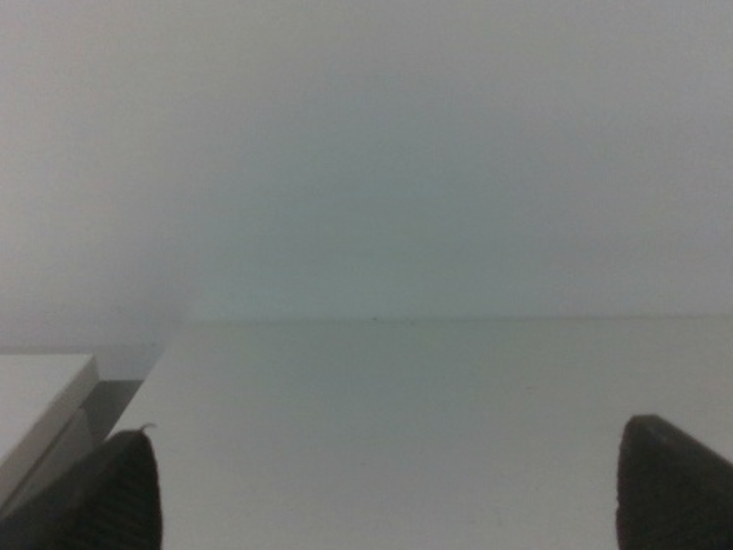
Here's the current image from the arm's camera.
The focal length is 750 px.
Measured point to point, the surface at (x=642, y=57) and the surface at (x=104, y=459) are 0.573 m apart.
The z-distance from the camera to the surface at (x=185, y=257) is 0.668 m.
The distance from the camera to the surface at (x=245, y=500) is 0.447 m.
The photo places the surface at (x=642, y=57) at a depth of 0.583 m.
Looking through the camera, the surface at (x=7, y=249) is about 0.677 m away.
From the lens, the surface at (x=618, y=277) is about 0.646 m away.
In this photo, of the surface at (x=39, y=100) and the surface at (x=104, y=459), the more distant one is the surface at (x=39, y=100).
